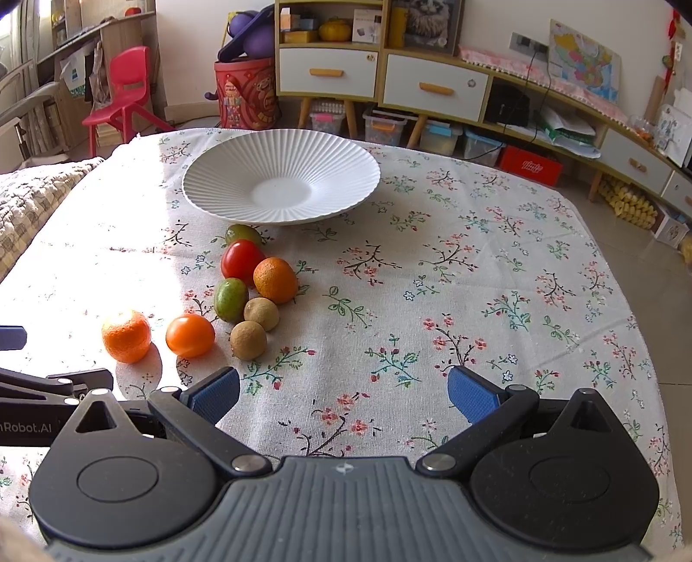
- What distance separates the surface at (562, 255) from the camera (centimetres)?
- 32.7 cm or so.
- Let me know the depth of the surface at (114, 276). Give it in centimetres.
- Somewhere near 25.7 cm.
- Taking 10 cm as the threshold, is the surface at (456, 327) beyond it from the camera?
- yes
